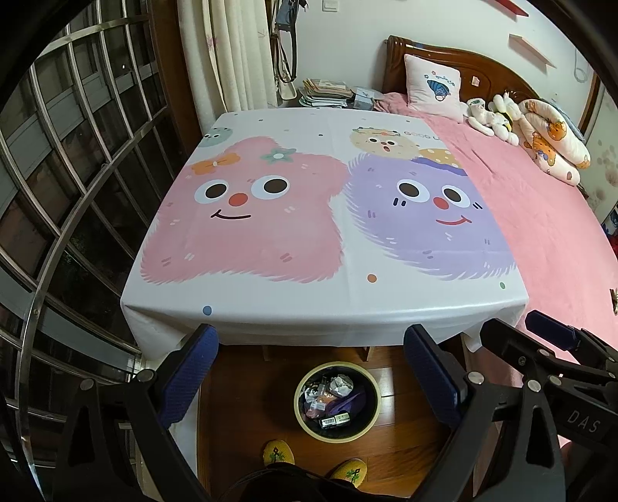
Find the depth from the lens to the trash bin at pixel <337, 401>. About 66.4 centimeters
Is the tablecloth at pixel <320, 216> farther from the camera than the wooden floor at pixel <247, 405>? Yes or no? No
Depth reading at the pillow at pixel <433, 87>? About 89.6 centimeters
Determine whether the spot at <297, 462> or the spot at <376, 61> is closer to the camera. The spot at <297, 462>
